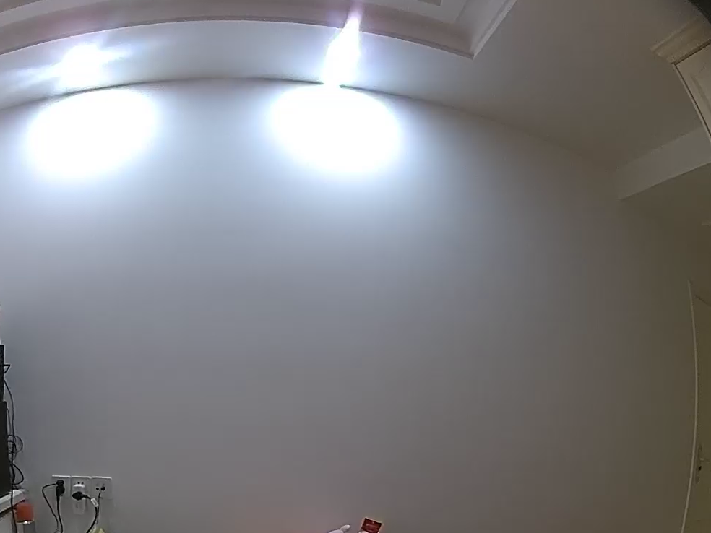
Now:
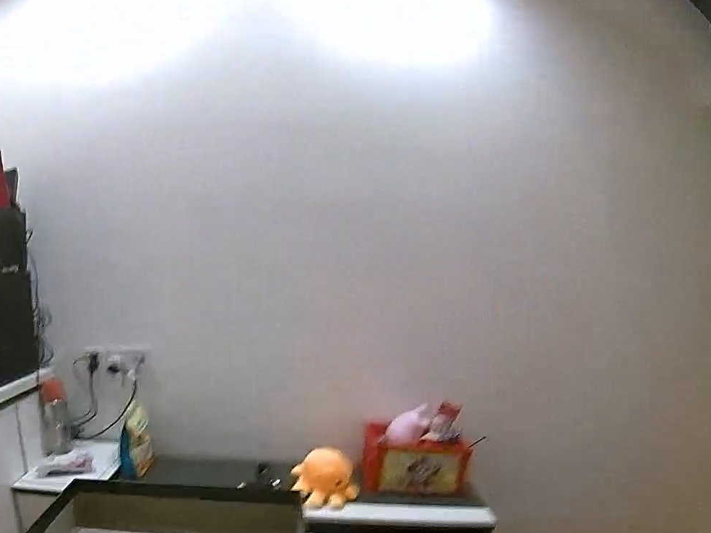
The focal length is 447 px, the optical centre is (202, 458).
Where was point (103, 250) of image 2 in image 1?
[71, 388]
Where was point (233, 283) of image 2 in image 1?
[183, 423]
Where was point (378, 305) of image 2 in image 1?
[308, 439]
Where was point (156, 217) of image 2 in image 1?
[119, 360]
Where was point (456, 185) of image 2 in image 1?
[380, 327]
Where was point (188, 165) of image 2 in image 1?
[148, 313]
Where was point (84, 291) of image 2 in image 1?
[53, 423]
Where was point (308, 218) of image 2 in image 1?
[249, 365]
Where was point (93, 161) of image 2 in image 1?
[65, 302]
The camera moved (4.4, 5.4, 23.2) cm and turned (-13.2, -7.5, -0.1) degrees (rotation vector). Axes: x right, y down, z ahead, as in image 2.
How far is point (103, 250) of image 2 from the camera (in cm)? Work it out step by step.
In image 1: (71, 388)
Lens distortion: too large to triangulate
Depth by eye ≈ 136.1 cm
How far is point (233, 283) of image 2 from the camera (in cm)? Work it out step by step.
In image 1: (183, 423)
Lens distortion: too large to triangulate
Depth by eye ≈ 133.7 cm
